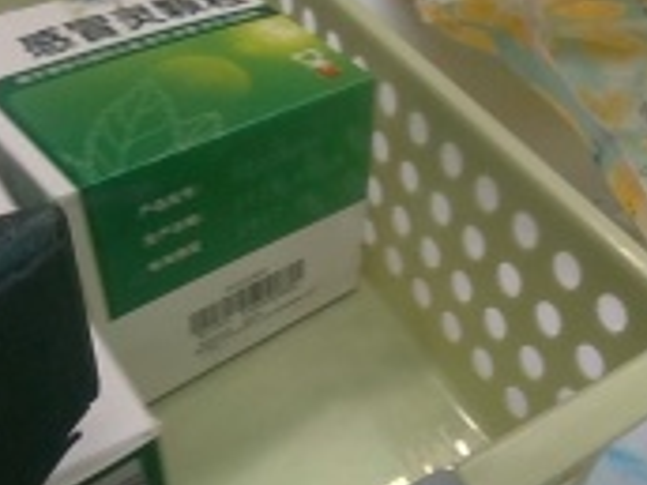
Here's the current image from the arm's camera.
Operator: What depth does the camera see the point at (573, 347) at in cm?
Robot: Maybe 18.2 centimeters.
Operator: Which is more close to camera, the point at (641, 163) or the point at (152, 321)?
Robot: That would be the point at (152, 321).
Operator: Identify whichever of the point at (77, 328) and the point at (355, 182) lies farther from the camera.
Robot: Farther: the point at (355, 182)
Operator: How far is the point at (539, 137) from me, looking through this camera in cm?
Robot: Somewhere near 33.2 centimeters.
